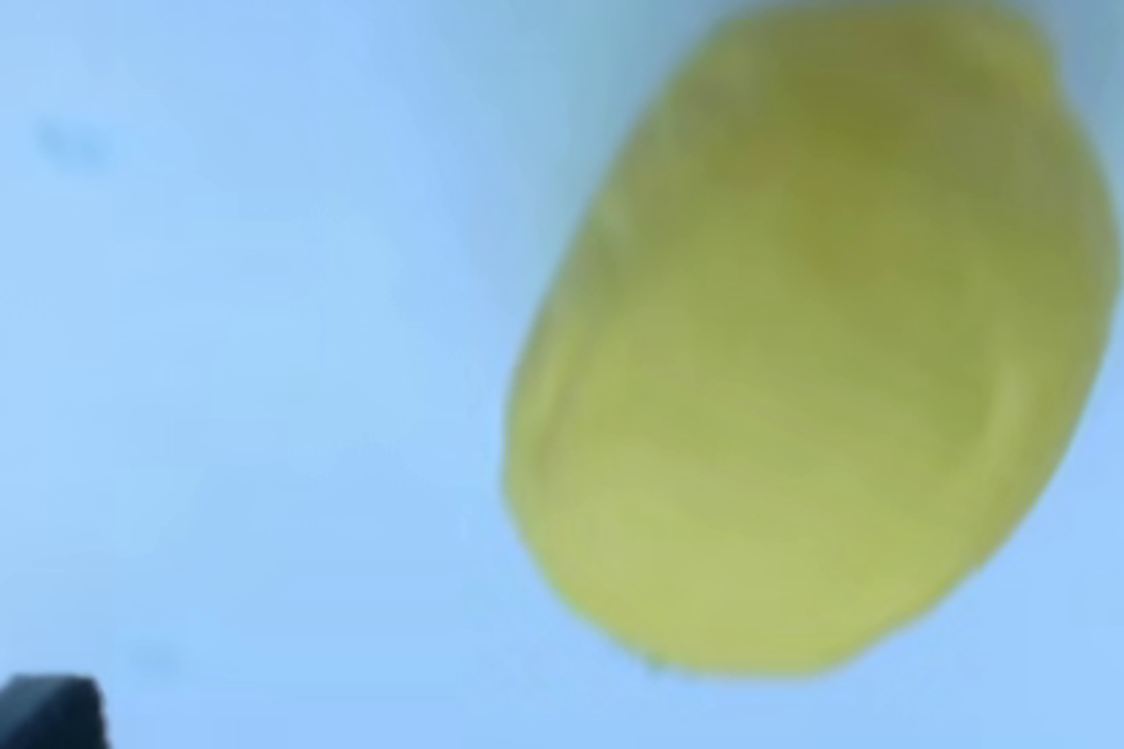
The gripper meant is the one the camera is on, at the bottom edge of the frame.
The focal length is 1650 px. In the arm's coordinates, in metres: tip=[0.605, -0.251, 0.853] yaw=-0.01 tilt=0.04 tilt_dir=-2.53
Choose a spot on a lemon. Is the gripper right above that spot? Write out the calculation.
Lemon: at (807, 370)
Spot straight below the gripper: (662, 323)
Gap right in the picture: about 0.016 m
Gap up in the picture: about -0.003 m
Picture right, in the arm's axes = (cos(yaw), sin(yaw)) = (cos(-0.01), sin(-0.01)) = (1.000, -0.010)
Picture up, in the arm's axes = (-sin(yaw), cos(yaw)) = (0.010, 1.000)
Move = gap right * picture right + gap up * picture up = 0.016 * (1.000, -0.010) + (-0.003) * (0.010, 1.000) = (0.016, -0.003) m
Goal = tip + move = (0.605, -0.251) + (0.016, -0.003) = (0.621, -0.254) m
Length of the move = sqrt(0.016^2 + (-0.003)^2) = 0.016 m
Lined up (within 0.02 m)? 0.016 < 0.02, so yes
